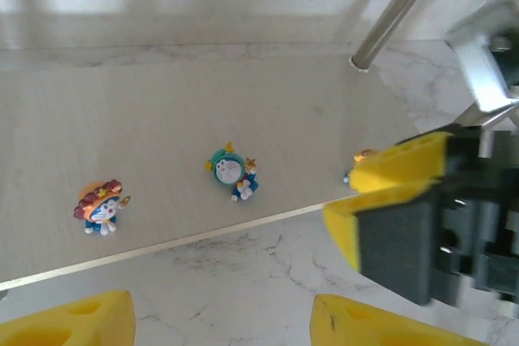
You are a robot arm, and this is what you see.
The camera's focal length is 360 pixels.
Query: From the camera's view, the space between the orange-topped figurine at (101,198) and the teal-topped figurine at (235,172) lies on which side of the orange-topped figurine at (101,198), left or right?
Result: right
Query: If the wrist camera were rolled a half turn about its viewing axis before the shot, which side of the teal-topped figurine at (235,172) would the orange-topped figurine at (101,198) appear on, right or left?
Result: right
